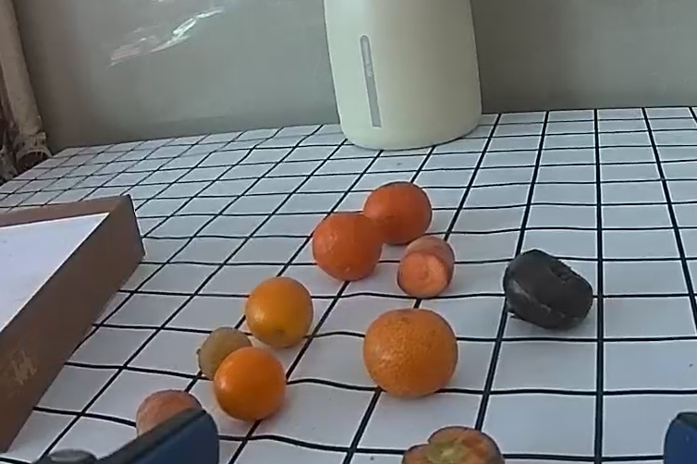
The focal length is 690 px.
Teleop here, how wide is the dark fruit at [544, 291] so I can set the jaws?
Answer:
Roughly 4.3 cm.
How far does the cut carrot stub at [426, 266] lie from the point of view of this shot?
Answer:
36.0 cm.
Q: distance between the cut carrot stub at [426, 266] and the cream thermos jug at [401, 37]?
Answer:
It comes to 28.0 cm.
